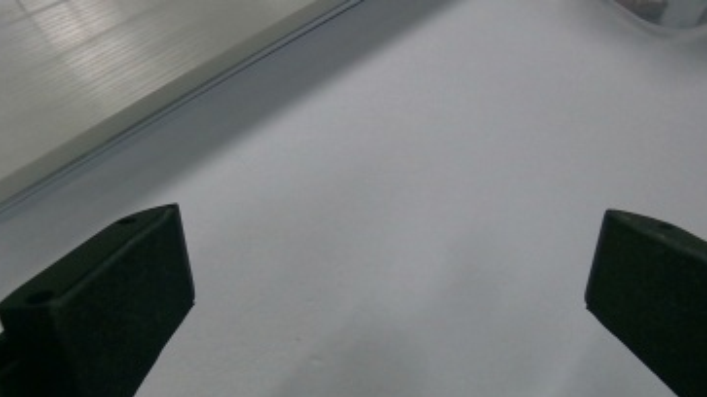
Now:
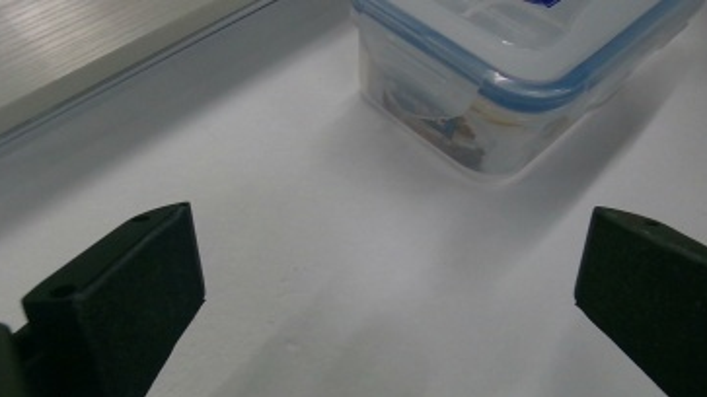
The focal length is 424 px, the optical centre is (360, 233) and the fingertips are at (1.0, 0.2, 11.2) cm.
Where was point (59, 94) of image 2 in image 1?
[112, 129]
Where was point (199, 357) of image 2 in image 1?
[233, 370]
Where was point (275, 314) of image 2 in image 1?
[301, 331]
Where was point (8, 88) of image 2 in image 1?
[67, 127]
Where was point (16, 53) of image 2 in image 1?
[74, 95]
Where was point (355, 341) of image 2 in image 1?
[375, 354]
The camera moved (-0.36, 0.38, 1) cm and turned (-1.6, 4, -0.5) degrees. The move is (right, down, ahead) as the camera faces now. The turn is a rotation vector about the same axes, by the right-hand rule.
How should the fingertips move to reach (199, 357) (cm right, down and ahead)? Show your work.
In image 1: (233, 370)
Lens distortion: small
Corrected for the turn = (233, 370) rotated by (1.6, -4, 0.5) degrees = (200, 359)
Disparity in y = 359 - 357 = 2 px, too small to triangulate
Estimated depth ≈ 12.8 cm
Right of the camera = (x - centre x) · depth / focal length = (199 - 360) · 12.8 / 424 = -4.9 cm
Down from the camera = (y - centre y) · depth / focal length = (357 - 233) · 12.8 / 424 = 3.7 cm
From the fingertips = (right, down, depth) - fingertips = (-4.9, 3.7, 12.8) - (1.0, 0.2, 11.2) = (-5.9, 3.5, 1.6) cm
Would the fingertips close on that exact spot? no
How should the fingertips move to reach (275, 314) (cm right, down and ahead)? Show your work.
In image 1: (301, 331)
Lens distortion: small
Corrected for the turn = (301, 331) rotated by (1.6, -4, 0.5) degrees = (270, 319)
Disparity in x = 270 - 275 = -5 px, too small to triangulate
Estimated depth ≈ 13.6 cm
Right of the camera = (x - centre x) · depth / focal length = (275 - 360) · 13.6 / 424 = -2.7 cm
Down from the camera = (y - centre y) · depth / focal length = (314 - 233) · 13.6 / 424 = 2.6 cm
From the fingertips = (right, down, depth) - fingertips = (-2.7, 2.6, 13.6) - (1.0, 0.2, 11.2) = (-3.7, 2.4, 2.4) cm
Would the fingertips close on that exact spot? no
